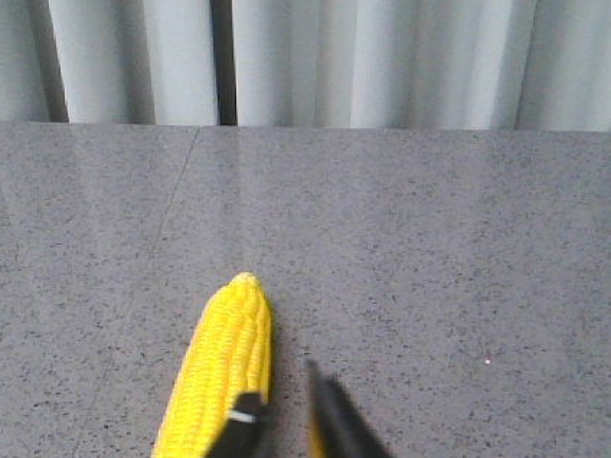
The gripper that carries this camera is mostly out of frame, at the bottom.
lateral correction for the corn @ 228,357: left
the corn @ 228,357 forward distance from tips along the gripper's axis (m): 0.222
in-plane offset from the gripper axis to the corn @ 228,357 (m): 0.031 left and 0.110 down
